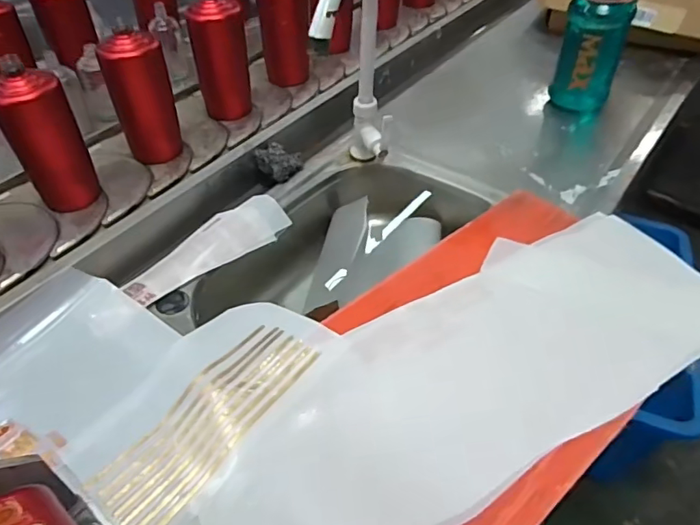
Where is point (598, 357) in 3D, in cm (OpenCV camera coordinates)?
(24.3, 9.4, 52.6)

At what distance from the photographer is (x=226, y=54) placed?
791 millimetres

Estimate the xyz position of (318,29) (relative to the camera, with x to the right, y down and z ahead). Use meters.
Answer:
(-0.034, -0.239, 0.538)

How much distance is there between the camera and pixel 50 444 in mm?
476

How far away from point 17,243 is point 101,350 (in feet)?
0.69

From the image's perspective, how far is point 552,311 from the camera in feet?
1.86

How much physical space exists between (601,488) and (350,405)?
888 mm

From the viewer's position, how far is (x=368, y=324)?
0.57 m

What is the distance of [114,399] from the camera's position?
1.679ft

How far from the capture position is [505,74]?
1048mm

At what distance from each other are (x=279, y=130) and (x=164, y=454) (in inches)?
20.62

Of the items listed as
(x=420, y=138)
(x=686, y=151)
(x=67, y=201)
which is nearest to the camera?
(x=67, y=201)

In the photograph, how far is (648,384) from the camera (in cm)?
50.7

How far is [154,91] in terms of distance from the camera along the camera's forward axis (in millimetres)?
701

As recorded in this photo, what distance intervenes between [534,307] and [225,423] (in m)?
0.34

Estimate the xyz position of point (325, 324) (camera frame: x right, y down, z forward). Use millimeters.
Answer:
(-28, 68, 564)

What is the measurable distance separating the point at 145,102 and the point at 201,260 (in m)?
0.24

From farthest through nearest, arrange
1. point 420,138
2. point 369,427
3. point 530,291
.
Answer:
1. point 420,138
2. point 530,291
3. point 369,427

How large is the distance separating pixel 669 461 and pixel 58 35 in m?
1.47

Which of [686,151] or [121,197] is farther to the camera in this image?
[686,151]

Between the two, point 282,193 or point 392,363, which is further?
point 282,193

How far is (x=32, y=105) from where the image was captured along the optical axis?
59.9 cm
